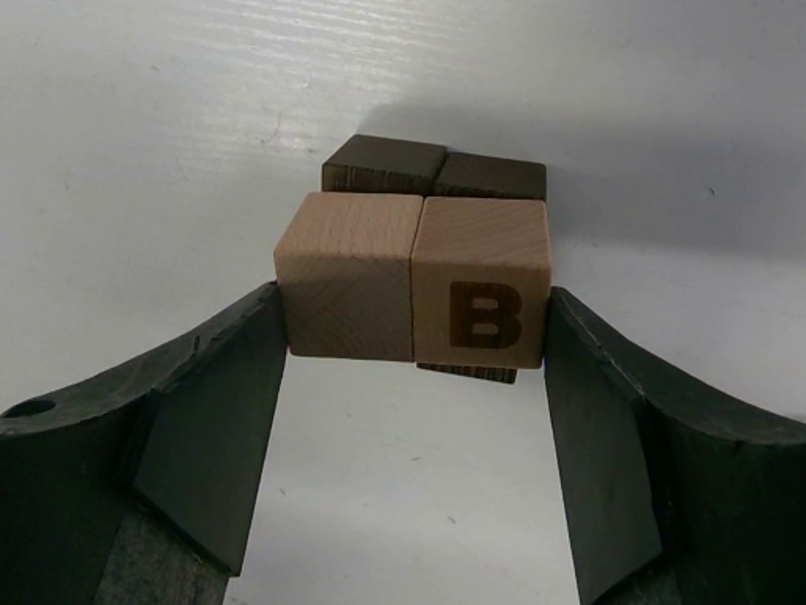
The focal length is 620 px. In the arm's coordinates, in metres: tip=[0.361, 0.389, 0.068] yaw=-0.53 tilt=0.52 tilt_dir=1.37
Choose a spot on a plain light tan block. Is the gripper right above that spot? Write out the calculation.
Plain light tan block: pixel (349, 275)
Spot straight below the gripper: (414, 301)
Offset right in the picture ≈ -0.012 m
Offset up in the picture ≈ 0.011 m
Picture right, in the arm's axes = (cos(yaw), sin(yaw)) = (cos(-0.53), sin(-0.53)) = (0.863, -0.506)
Picture up, in the arm's axes = (-sin(yaw), cos(yaw)) = (0.506, 0.863)
Move = offset right · picture right + offset up · picture up = -0.012 · (0.863, -0.506) + 0.011 · (0.506, 0.863) = (-0.005, 0.016) m
Goal = tip + move = (0.361, 0.389) + (-0.005, 0.016) = (0.356, 0.405) m
Distance to move = √((-0.005)² + 0.016²) = 0.017 m
Lined up (within 0.02 m)? 0.017 < 0.02, so yes
